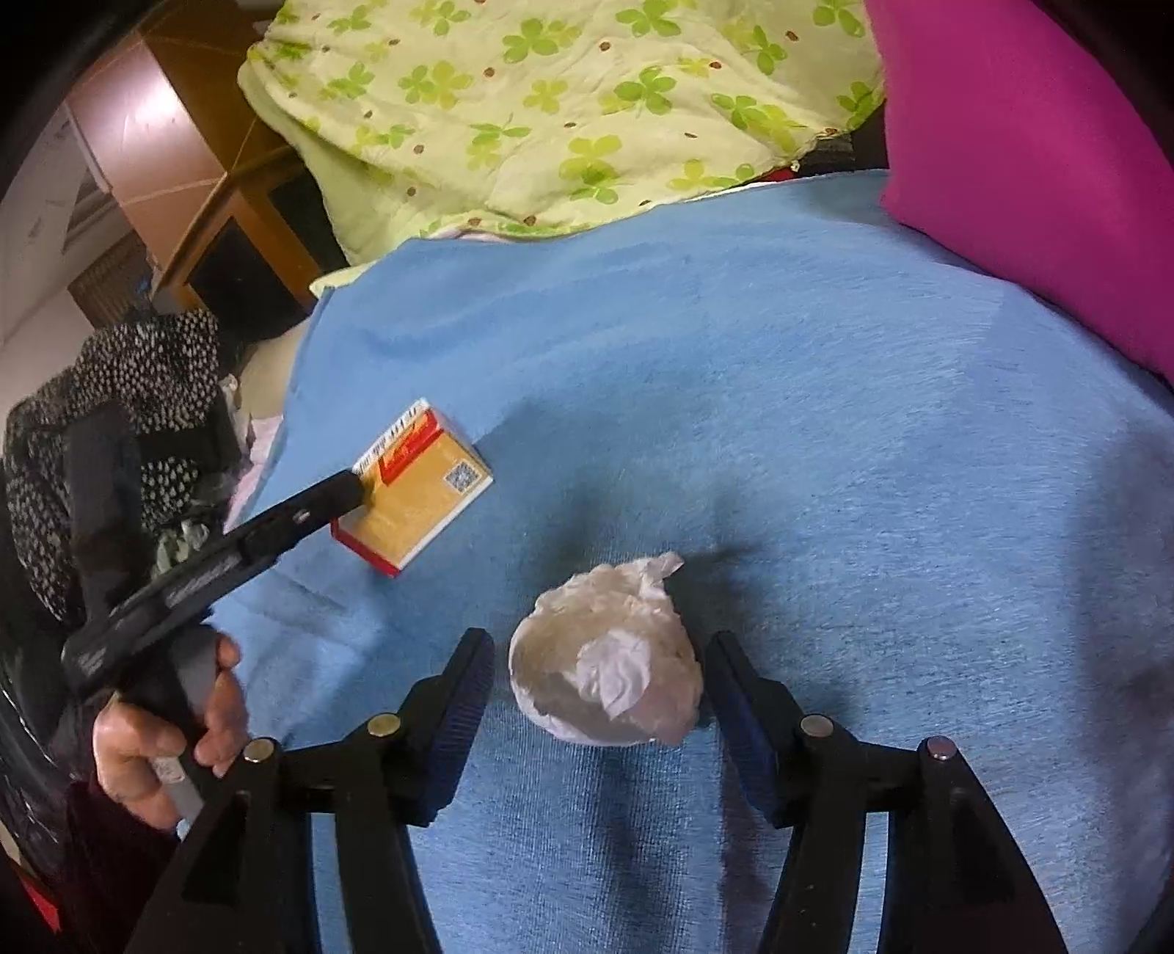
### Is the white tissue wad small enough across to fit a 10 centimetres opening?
Yep.

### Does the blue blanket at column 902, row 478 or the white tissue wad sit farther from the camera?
blue blanket

